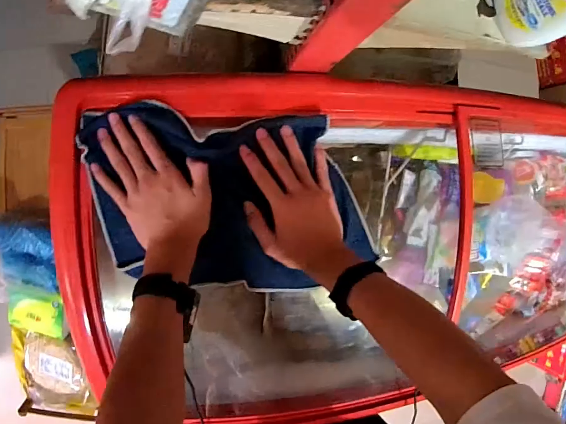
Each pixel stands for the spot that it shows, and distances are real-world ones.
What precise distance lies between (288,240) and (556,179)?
0.744m

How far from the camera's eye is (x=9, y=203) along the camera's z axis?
67.6cm

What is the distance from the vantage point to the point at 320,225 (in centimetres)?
48.9

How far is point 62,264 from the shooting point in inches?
17.84

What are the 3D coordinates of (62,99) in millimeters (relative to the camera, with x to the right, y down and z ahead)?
(-299, -144, 439)

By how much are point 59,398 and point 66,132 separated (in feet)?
2.041

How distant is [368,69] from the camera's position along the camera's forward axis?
739 millimetres

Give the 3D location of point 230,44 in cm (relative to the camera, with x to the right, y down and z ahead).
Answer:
(-10.0, -31.6, 67.2)

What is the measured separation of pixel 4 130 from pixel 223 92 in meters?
0.530

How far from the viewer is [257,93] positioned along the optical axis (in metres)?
0.512

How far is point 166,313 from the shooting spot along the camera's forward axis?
37.8 centimetres

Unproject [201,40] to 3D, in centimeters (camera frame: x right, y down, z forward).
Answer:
(-15.1, -31.5, 64.6)

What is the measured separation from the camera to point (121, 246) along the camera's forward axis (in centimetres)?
46.3

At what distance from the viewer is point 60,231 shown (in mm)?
441

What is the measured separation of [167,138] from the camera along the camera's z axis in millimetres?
464

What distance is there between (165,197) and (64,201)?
0.459ft
